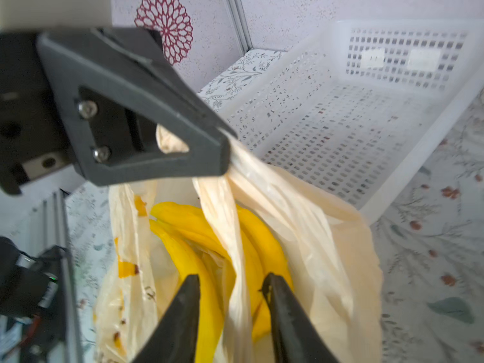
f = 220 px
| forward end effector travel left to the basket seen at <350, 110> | 0.340m. |
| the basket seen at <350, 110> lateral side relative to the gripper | Right. |
